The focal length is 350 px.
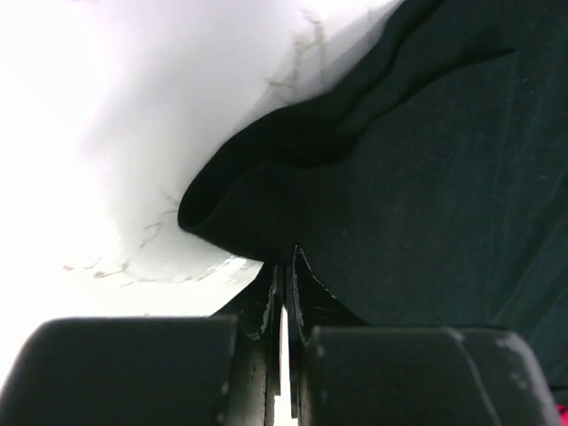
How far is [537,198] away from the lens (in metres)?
0.214

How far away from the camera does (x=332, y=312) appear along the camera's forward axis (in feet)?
0.267

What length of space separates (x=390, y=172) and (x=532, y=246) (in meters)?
0.163

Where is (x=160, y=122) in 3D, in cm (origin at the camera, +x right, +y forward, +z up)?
(-3.9, 10.4, 2.8)

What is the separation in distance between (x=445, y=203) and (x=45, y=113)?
17.0cm

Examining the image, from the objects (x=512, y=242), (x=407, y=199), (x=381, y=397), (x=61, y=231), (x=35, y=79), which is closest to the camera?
(x=381, y=397)

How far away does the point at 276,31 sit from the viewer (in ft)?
0.343

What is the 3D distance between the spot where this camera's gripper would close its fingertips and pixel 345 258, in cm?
3.7

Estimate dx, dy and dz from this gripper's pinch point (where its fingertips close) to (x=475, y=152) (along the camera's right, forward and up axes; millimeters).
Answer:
(91, 16, 49)

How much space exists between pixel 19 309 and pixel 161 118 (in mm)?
82

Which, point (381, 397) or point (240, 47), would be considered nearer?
point (381, 397)

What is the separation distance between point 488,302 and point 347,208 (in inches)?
7.25

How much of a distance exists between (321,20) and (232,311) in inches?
3.58

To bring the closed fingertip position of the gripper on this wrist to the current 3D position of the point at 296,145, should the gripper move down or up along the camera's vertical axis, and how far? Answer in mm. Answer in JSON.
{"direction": "up", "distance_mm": 44}

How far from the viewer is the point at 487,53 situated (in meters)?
0.140

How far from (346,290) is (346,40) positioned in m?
0.122

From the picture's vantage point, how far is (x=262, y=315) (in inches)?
3.16

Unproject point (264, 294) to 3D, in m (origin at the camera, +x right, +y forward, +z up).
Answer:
(-0.007, 0.094, -0.022)

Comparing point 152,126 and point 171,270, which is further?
point 171,270

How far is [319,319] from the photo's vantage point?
7.7 cm

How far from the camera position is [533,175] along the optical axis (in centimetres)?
19.9

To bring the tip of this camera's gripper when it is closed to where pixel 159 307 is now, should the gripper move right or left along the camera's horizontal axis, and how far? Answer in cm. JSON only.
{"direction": "left", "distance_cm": 5.1}

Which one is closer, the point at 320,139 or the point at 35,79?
the point at 35,79

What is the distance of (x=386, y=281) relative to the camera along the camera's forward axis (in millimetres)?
197

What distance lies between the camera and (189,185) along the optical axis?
119mm

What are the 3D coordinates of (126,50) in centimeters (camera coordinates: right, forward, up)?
(-4.3, 9.2, 4.4)

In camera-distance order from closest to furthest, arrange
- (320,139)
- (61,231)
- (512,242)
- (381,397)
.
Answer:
1. (381,397)
2. (61,231)
3. (320,139)
4. (512,242)
